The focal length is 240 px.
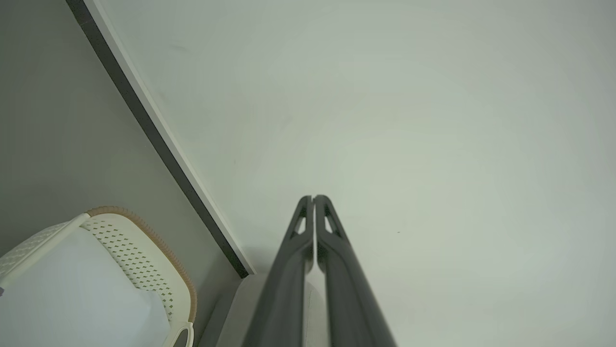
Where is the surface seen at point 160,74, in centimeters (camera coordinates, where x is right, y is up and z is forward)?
(-33.8, 24.8, 52.3)

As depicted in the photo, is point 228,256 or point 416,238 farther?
point 228,256

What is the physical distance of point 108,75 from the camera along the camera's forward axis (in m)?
0.524

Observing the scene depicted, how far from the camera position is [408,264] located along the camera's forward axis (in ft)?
2.611

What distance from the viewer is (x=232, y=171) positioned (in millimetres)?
653

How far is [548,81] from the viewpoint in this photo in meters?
0.457

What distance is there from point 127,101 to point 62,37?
161 mm

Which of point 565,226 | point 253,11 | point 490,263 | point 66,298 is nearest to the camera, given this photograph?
point 66,298

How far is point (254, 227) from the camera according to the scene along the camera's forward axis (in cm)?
76.4

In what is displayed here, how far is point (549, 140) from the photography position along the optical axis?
0.519 meters

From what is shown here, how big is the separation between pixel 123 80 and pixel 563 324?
1.702 m

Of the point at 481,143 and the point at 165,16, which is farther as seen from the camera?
the point at 481,143

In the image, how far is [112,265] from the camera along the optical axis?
1.385 feet

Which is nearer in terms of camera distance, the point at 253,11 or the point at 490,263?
the point at 253,11

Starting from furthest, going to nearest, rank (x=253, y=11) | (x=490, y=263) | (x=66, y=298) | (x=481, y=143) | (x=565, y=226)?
(x=490, y=263)
(x=565, y=226)
(x=481, y=143)
(x=253, y=11)
(x=66, y=298)

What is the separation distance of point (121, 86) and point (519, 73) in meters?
0.873

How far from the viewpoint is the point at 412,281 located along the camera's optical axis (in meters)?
0.842

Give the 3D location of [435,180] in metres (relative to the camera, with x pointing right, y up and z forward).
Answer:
(0.332, 0.007, 0.612)

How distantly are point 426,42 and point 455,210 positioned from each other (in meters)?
0.447

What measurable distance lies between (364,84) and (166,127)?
19.40 inches

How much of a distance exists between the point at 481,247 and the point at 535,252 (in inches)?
6.55

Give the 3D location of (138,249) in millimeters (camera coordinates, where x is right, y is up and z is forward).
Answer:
(-314, -123, 425)

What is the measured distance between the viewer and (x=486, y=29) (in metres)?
0.425
